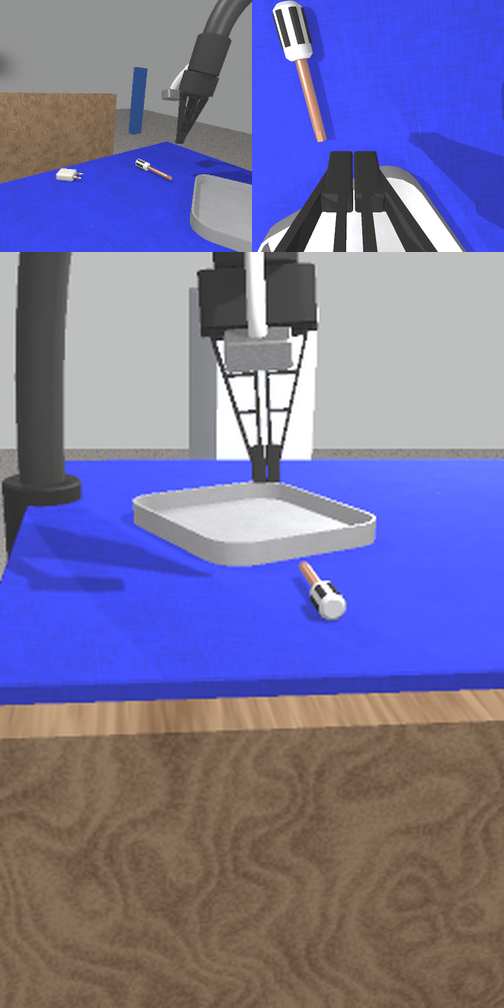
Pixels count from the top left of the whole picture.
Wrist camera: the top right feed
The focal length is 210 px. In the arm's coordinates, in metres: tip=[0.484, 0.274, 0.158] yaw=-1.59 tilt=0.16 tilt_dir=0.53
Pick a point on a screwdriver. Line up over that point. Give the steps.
Screwdriver: pixel (299, 52)
Where the gripper would land: (360, 114)
Gap right in the image ≈ -0.047 m
Gap up in the image ≈ 0.053 m
Image right, in the arm's axes = (cos(yaw), sin(yaw)) = (cos(-1.59), sin(-1.59)) = (-0.019, -1.000)
Image up, in the arm's axes = (-sin(yaw), cos(yaw)) = (1.000, -0.019)
Move = gap right · image right + gap up · image up = -0.047 · (-0.019, -1.000) + 0.053 · (1.000, -0.019) = (0.054, 0.046) m
Goal = tip + move = (0.484, 0.274) + (0.054, 0.046) = (0.538, 0.320) m
Length of the move = √(0.054² + 0.046²) = 0.071 m
Already lined up (within 0.02 m)? 0.071 ≥ 0.02, so no
